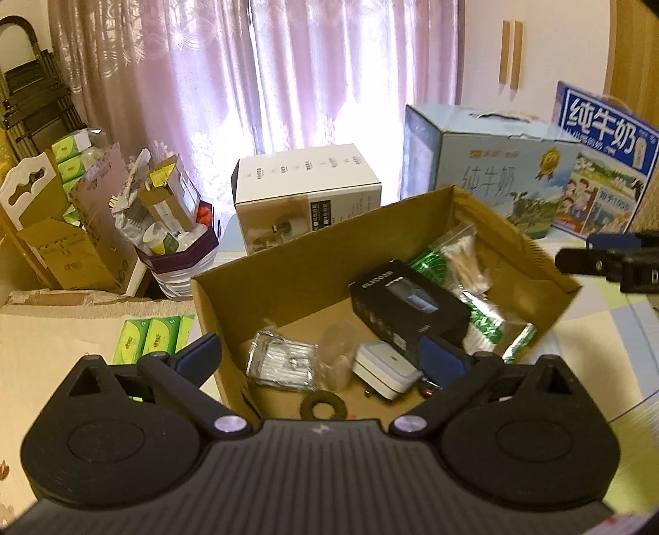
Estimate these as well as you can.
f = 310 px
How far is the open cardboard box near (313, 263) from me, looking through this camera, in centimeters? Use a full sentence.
From the viewpoint of this photo, the open cardboard box near (313, 263) is 32.6 centimeters away.
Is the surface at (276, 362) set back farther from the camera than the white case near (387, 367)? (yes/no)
Yes
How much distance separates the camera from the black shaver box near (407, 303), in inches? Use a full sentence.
In this image, the depth of the black shaver box near (407, 303) is roughly 12.6 inches.
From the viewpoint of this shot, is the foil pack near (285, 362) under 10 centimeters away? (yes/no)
No
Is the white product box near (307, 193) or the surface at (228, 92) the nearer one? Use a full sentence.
For the white product box near (307, 193) versus the surface at (228, 92), closer to the camera is the white product box near (307, 193).
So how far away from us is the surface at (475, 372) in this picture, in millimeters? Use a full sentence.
Measured from the camera, the surface at (475, 372) is 81 millimeters away.
